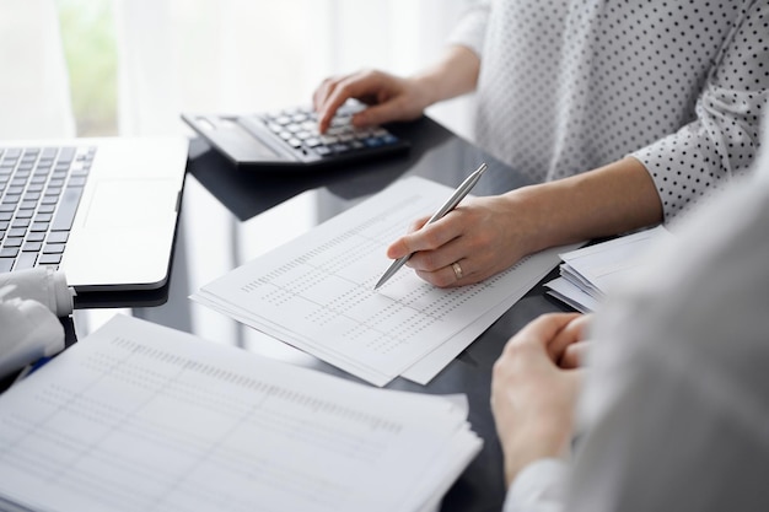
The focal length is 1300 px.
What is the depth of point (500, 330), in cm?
95.2
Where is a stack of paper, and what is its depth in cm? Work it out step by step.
Pixel: (347, 296)
Endpoints: (199, 292), (546, 274)
Size in the image = sqrt((546 - 199)**2 + (292 - 274)**2) = 347 px
True size ~ 26.1 cm
Depth = focal length * true size / size in the image = 1300 * 26.1 / 347 = 97.8 cm
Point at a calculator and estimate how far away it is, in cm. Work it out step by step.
Pixel: (295, 139)
Endpoints: (182, 117), (408, 144)
Size in the image = sqrt((408 - 182)**2 + (144 - 117)**2) = 228 px
True size ~ 21.0 cm
Depth = focal length * true size / size in the image = 1300 * 21.0 / 228 = 119.7 cm
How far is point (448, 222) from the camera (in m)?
1.00
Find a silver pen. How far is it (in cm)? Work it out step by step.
Pixel: (436, 216)
Endpoints: (375, 289), (485, 165)
Size in the image = sqrt((485 - 375)**2 + (289 - 165)**2) = 166 px
True size ~ 13.0 cm
Depth = focal length * true size / size in the image = 1300 * 13.0 / 166 = 101.8 cm
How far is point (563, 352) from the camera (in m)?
0.86
